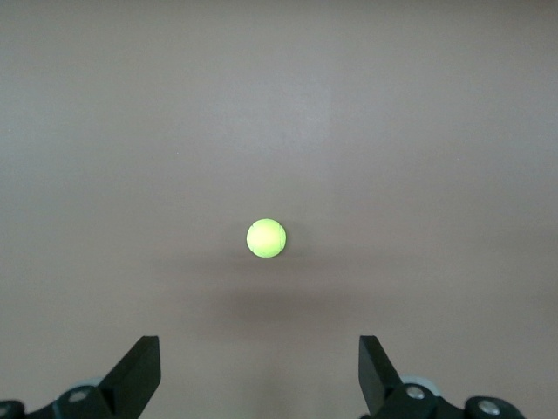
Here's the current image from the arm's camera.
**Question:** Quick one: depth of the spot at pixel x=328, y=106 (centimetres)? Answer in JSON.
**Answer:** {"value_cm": 58.0}

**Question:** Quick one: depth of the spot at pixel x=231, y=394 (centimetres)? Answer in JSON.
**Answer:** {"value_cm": 64.6}

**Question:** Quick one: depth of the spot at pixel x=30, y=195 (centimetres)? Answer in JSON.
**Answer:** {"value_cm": 61.4}

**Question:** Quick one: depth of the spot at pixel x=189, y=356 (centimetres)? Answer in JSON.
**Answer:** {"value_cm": 64.0}

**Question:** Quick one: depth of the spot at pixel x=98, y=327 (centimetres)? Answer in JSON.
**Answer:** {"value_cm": 63.9}

